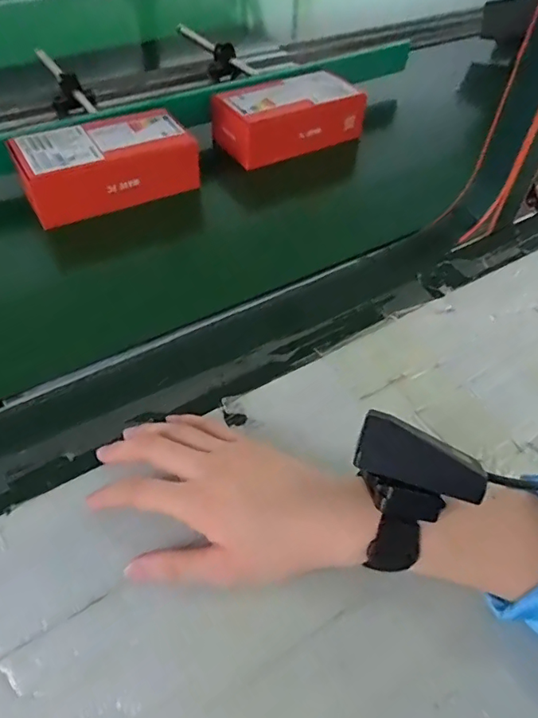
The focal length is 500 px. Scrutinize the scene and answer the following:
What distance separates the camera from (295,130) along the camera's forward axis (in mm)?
627

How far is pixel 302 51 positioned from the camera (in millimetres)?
810

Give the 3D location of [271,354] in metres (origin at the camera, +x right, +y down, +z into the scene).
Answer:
(0.002, -0.004, 0.421)

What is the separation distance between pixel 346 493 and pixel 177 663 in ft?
0.44

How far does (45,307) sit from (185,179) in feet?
0.80

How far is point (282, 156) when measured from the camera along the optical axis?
0.64 metres

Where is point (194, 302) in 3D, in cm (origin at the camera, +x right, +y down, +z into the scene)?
(-10.2, -7.8, 69.1)

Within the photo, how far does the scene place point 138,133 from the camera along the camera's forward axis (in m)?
0.55

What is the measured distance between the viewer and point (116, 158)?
0.52 m

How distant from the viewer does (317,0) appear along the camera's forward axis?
206.1 cm

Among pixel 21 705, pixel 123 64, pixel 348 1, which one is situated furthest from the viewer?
pixel 348 1

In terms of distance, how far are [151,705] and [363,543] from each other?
146mm

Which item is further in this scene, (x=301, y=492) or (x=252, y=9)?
(x=252, y=9)

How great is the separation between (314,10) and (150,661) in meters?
2.45

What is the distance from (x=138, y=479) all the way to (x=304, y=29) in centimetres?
238.6

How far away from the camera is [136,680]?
11.05 inches

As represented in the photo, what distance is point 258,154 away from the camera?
613 mm

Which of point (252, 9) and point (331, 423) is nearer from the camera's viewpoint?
point (331, 423)

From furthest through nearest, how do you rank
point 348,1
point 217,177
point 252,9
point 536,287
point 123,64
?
point 252,9 → point 348,1 → point 123,64 → point 217,177 → point 536,287

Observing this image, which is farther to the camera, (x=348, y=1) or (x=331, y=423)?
(x=348, y=1)

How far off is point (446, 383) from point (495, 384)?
0.04m

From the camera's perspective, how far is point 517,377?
0.43 metres

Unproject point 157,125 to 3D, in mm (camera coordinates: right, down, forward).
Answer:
(-124, -261, 562)
